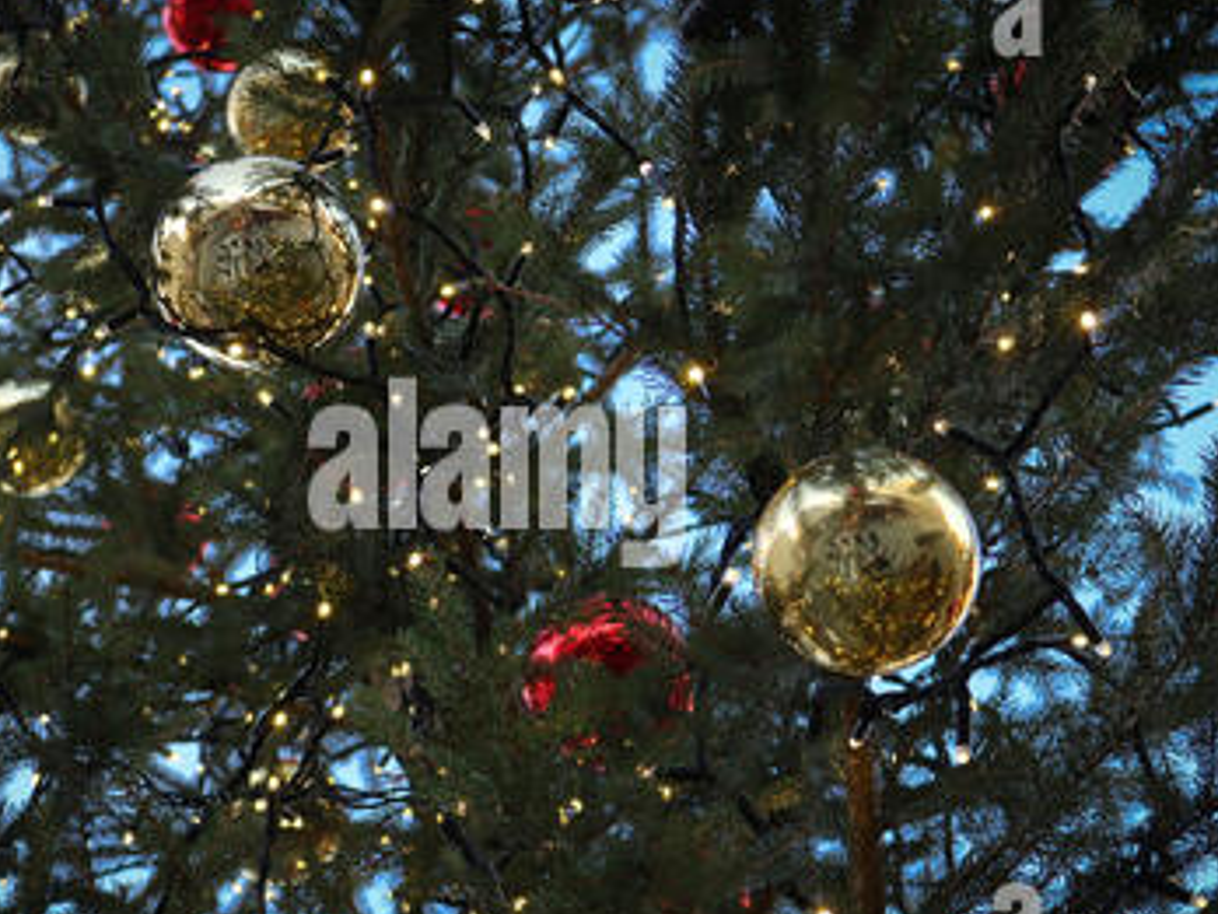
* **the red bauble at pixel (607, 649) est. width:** 0.15 meters
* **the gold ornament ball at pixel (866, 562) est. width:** 0.18 meters
